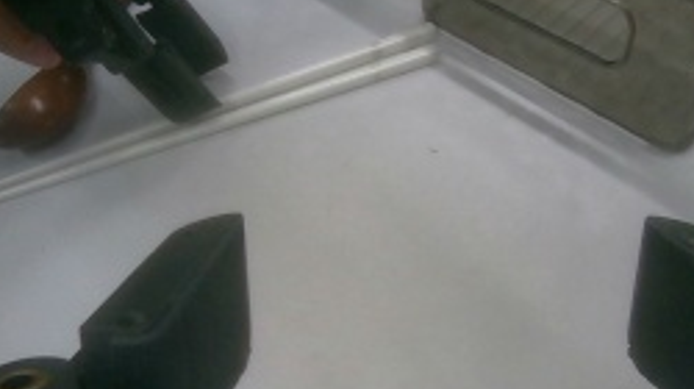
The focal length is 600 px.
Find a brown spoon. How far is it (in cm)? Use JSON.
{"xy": [31, 120], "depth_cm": 29.4}
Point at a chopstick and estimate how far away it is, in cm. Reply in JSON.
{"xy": [401, 54], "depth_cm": 30.9}
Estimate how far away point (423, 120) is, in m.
0.283
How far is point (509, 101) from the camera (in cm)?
28.2
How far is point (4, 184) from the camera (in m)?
0.295
